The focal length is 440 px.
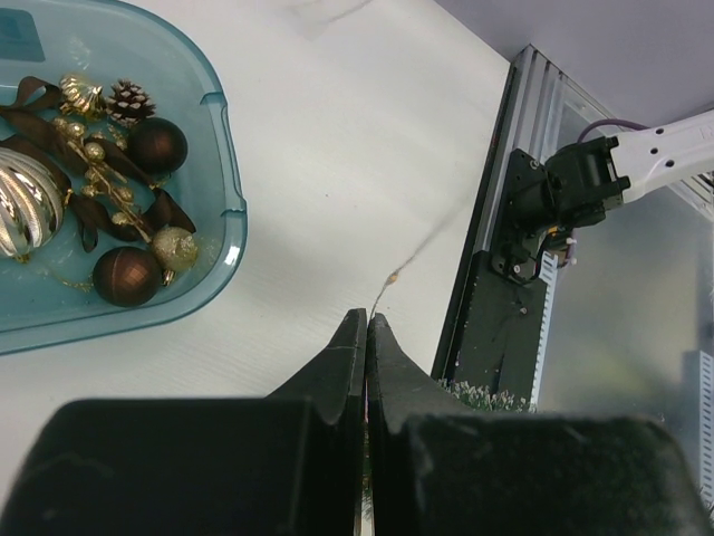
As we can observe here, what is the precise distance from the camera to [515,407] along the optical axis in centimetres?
51.3

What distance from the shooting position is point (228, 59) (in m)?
0.454

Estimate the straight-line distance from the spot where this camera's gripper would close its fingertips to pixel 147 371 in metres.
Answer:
0.277

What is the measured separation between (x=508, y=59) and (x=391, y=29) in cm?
26.5

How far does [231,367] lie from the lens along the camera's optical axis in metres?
0.384

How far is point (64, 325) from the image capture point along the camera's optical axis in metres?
0.268

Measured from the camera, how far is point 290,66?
0.488 metres

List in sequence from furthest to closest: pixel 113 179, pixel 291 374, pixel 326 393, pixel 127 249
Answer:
pixel 291 374, pixel 113 179, pixel 127 249, pixel 326 393

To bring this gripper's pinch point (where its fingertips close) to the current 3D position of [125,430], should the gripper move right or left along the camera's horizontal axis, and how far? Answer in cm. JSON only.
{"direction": "left", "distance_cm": 1.9}

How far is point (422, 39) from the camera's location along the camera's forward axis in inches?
23.53

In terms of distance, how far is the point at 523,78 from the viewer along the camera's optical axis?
68.2 cm

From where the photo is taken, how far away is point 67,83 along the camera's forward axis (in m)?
0.347

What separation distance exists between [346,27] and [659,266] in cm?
63.2

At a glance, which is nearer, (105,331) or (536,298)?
(105,331)

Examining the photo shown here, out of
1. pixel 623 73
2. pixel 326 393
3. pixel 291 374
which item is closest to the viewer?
pixel 326 393

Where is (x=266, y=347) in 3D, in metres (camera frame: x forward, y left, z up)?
(0.402, 0.089, -0.073)

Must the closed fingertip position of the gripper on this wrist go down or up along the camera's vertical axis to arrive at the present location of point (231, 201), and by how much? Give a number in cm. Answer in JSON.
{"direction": "up", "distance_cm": 7.1}

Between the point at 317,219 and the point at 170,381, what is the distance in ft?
0.683

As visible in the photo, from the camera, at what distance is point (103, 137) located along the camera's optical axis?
0.363 m

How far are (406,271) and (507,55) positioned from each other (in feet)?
1.574

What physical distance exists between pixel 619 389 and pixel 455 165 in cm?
39.2

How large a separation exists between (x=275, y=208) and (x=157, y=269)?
0.136m

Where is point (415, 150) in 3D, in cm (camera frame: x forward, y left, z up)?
(54.5, -6.6, 14.8)

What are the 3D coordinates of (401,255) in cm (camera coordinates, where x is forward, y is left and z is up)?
(49.7, -4.4, 1.5)

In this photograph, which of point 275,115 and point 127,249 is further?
point 275,115

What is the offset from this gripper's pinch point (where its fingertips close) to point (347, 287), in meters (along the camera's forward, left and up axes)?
(0.307, 0.017, 0.000)

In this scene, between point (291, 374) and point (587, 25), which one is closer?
point (291, 374)
